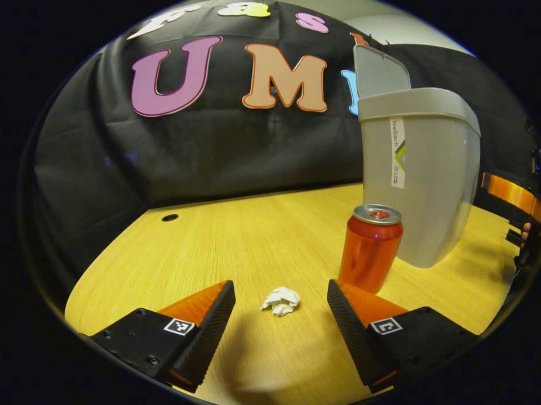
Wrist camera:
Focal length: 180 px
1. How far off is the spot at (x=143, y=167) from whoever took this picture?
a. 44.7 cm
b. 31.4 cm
a.
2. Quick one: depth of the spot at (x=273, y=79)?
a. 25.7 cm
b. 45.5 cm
b.
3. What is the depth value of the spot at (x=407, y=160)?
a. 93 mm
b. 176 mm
b.
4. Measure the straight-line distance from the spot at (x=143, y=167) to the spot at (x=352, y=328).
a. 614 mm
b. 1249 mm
a.
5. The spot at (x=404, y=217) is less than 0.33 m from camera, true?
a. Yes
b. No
a.
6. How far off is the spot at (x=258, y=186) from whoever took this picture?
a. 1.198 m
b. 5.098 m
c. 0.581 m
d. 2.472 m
c.
